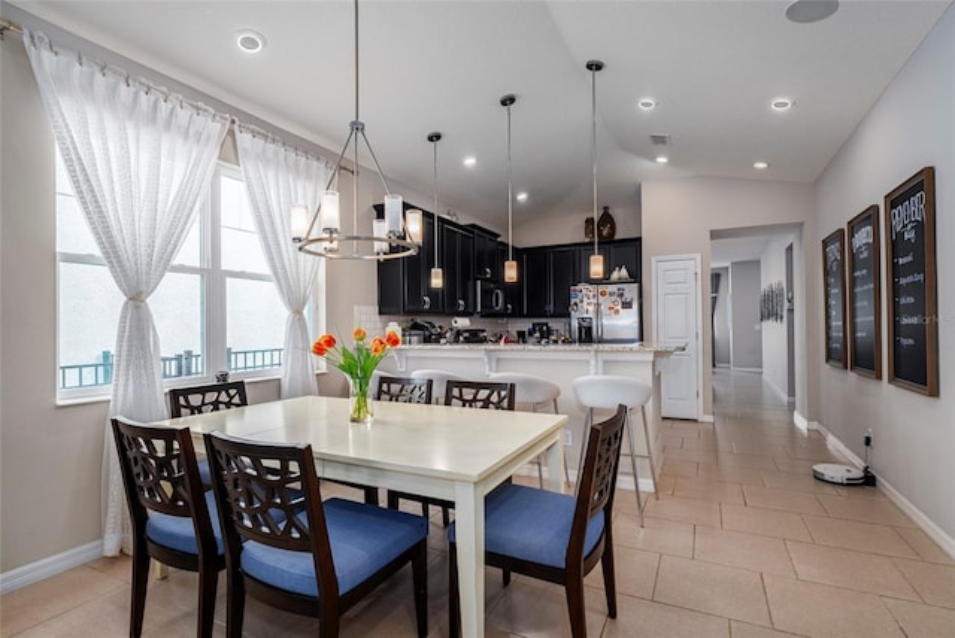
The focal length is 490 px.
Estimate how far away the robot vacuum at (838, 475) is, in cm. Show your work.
Edges: (812, 472), (864, 476)
Physical size ≈ 38.9 cm
Size in the image = √((864 − 812)² + (476 − 472)²) = 52 px
Depth = focal length × physical size / size in the image = 490 × 38.9 / 52 = 366.6 cm
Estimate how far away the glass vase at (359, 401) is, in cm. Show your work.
Edges: (360, 380), (361, 423)
Physical size ≈ 20.7 cm
Size in the image = √((361 − 360)² + (423 − 380)²) = 43 px
Depth = focal length × physical size / size in the image = 490 × 20.7 / 43 = 235.9 cm
